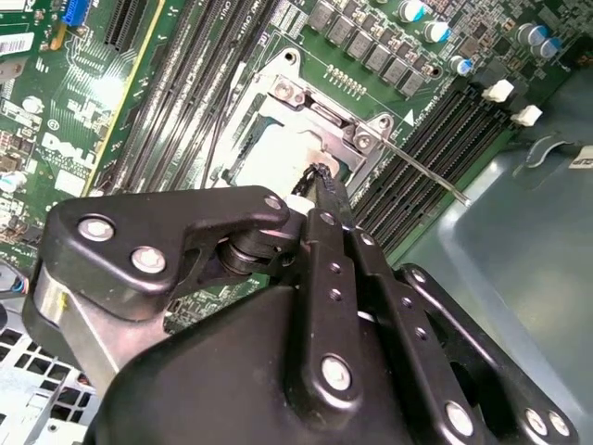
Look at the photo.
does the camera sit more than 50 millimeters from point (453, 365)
Yep.
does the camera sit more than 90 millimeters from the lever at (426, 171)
Yep.
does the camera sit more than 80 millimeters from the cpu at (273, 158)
Yep.
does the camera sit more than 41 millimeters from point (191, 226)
Yep.
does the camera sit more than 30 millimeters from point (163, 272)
Yep.
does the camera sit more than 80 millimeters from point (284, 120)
Yep.
